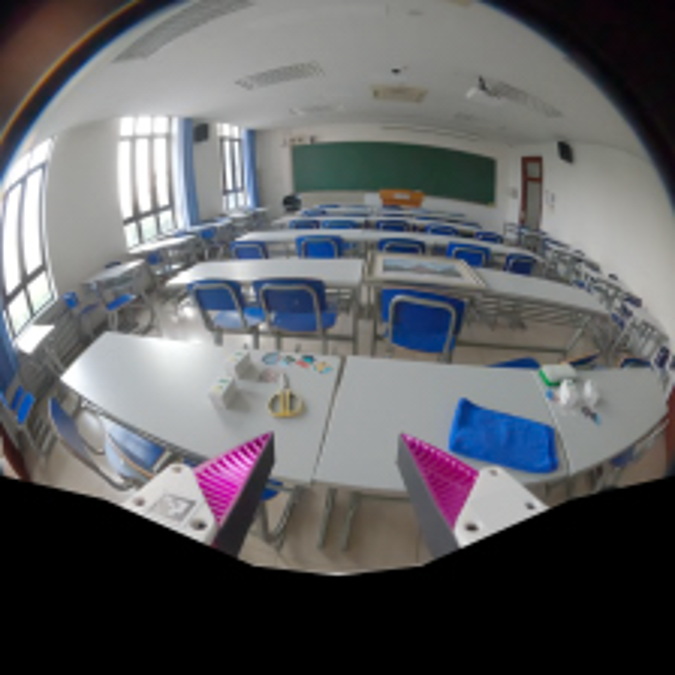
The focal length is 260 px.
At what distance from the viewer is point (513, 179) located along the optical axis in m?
4.975

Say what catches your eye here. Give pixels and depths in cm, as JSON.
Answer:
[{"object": "blue chair", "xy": [423, 320], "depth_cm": 116.4}, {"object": "green blackboard", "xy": [393, 173], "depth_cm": 582.9}]

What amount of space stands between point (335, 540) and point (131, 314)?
355.3cm

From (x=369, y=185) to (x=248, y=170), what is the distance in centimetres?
329.6

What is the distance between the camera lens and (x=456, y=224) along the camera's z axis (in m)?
3.187

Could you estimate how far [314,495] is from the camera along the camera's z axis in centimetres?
111.9

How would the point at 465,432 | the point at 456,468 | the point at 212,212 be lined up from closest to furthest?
the point at 456,468 → the point at 465,432 → the point at 212,212

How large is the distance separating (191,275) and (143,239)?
3.157m

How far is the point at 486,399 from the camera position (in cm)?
60.0

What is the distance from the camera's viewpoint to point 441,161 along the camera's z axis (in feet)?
17.679

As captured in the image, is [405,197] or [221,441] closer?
[221,441]

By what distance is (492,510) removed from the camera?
0.064 meters

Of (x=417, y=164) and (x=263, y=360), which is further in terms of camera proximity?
(x=417, y=164)

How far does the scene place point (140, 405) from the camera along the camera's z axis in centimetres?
58.7

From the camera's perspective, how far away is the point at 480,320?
2.439 m

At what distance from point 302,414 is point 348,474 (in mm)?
188

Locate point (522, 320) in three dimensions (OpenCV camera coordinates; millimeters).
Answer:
(2070, -175, 2418)

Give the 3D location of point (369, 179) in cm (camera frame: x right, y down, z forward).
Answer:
(81.9, -412.5, 601.6)
